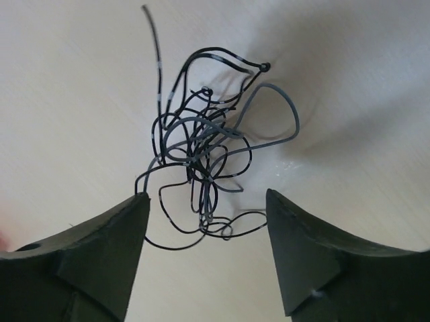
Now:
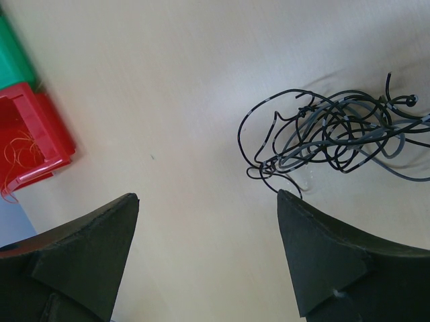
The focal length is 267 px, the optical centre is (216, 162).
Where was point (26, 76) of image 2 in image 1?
out of view
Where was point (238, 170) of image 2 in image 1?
hidden
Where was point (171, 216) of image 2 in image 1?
hidden
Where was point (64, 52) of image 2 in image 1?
out of view
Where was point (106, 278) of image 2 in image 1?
on the gripper
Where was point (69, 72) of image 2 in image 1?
out of view
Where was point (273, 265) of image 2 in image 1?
[214, 296]
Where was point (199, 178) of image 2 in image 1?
hidden
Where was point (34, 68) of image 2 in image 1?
out of view
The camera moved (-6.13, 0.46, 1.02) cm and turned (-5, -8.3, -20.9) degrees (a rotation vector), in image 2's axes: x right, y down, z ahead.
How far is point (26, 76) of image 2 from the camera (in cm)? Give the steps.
Same point in image 1: out of view, so can't triangulate
Depth ≈ 36.3 cm
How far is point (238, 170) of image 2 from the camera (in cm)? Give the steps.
Same point in image 1: hidden, so can't triangulate
Depth ≈ 23.6 cm
